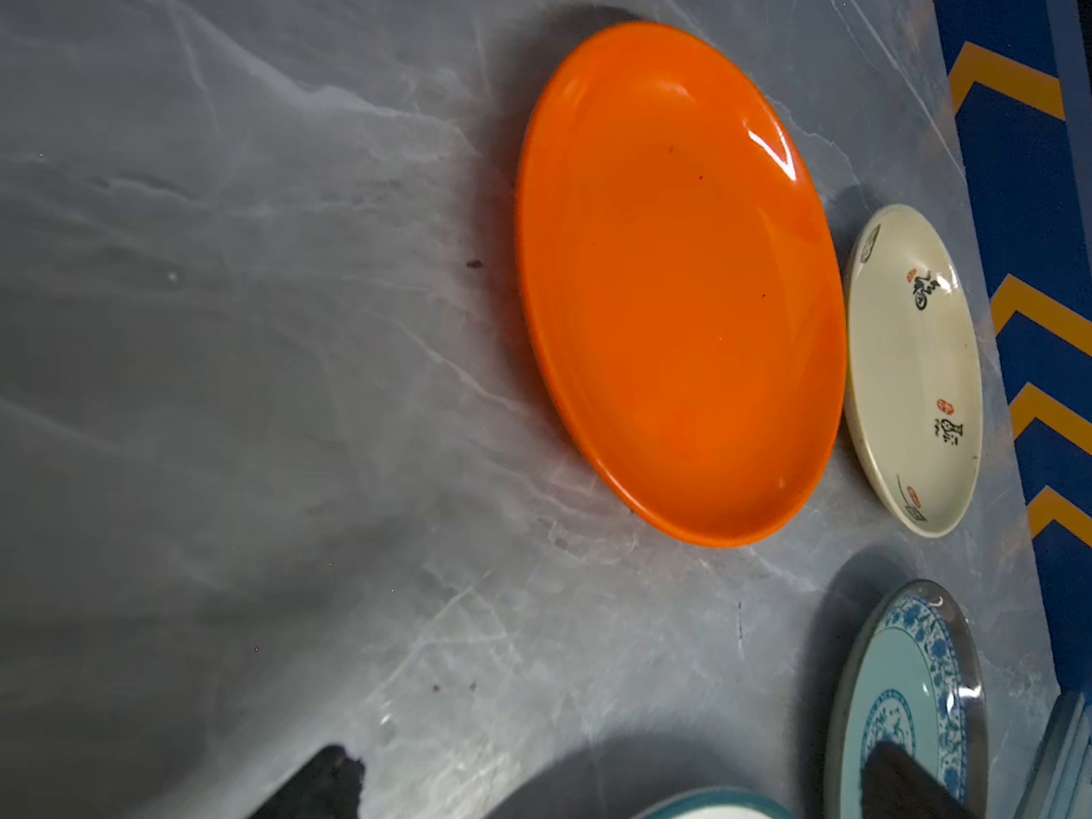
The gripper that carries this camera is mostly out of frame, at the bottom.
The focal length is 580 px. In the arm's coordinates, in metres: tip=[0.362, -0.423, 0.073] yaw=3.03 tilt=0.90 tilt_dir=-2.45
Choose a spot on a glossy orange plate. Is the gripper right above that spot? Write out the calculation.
Glossy orange plate: pixel (677, 286)
Spot straight below the gripper: (449, 707)
Gap right in the picture ≈ 0.076 m
Gap up in the picture ≈ 0.114 m
Picture right, in the arm's axes = (cos(yaw), sin(yaw)) = (cos(3.03), sin(3.03)) = (-0.994, 0.111)
Picture up, in the arm's axes = (-sin(yaw), cos(yaw)) = (-0.111, -0.994)
Move = gap right × picture right + gap up × picture up = 0.076 × (-0.994, 0.111) + 0.114 × (-0.111, -0.994) = (-0.088, -0.105) m
Goal = tip + move = (0.362, -0.423) + (-0.088, -0.105) = (0.274, -0.528) m
Distance to move = √((-0.088)² + (-0.105)²) = 0.137 m
Lined up (within 0.02 m)? 0.137 ≥ 0.02, so no
